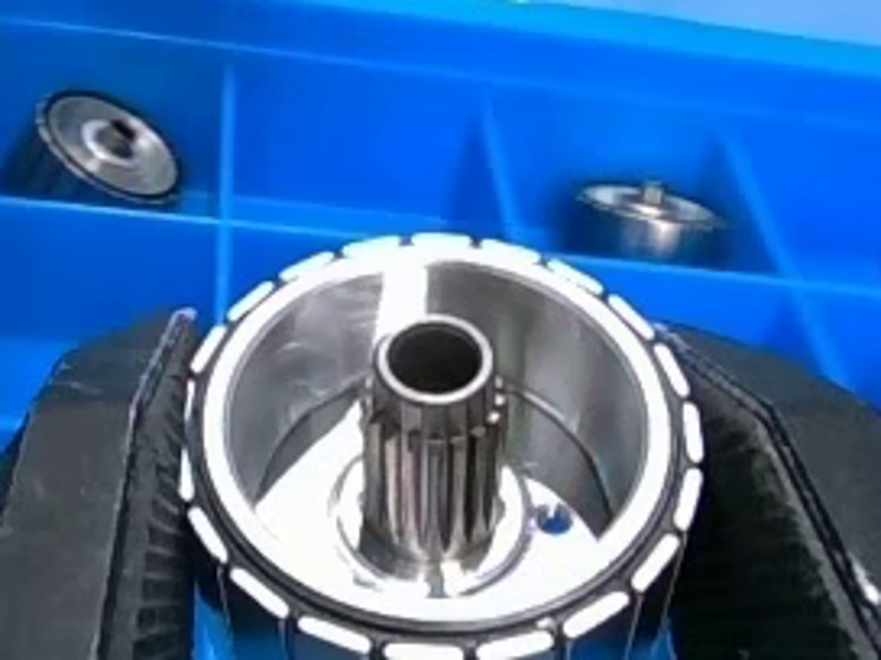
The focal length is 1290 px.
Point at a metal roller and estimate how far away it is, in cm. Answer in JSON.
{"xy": [448, 444], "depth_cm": 7.7}
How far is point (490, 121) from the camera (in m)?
0.270
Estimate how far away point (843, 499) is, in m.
0.071
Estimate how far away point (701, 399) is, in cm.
8.4
